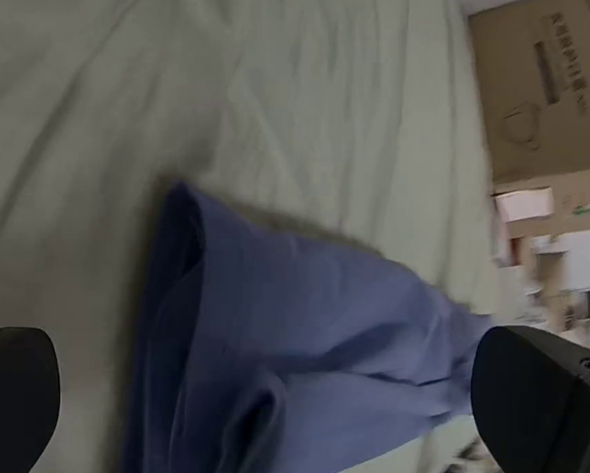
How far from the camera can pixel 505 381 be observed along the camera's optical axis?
0.079 meters

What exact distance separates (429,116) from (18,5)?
0.468 m

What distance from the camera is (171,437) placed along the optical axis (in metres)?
0.143

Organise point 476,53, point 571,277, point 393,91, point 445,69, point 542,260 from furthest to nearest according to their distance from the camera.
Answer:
point 571,277 → point 542,260 → point 476,53 → point 445,69 → point 393,91

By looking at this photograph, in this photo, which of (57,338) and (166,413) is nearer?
(57,338)

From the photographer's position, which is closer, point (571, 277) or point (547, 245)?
point (547, 245)

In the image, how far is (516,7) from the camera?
96.1 centimetres

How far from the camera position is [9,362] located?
6.7cm

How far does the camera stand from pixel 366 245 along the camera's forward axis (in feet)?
0.968

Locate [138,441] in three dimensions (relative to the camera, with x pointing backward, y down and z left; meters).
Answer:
(-0.135, 0.083, 0.058)

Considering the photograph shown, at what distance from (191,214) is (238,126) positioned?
5.8 cm

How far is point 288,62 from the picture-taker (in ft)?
0.731

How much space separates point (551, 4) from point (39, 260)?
1.358 meters

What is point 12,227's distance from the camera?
10.2 centimetres

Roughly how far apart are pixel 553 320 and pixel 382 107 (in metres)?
1.990

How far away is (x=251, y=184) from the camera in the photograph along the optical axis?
19.4 centimetres

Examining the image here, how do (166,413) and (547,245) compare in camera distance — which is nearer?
(166,413)

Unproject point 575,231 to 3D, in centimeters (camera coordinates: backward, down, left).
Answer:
(-116.6, 3.3, -98.3)

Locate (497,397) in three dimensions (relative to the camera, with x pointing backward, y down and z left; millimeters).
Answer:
(-80, 39, -47)

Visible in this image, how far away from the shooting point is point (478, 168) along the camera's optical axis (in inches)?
30.63

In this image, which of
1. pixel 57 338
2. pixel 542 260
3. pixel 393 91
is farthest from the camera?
pixel 542 260

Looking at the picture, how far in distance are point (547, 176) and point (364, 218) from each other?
797mm

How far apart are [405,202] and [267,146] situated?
205 millimetres
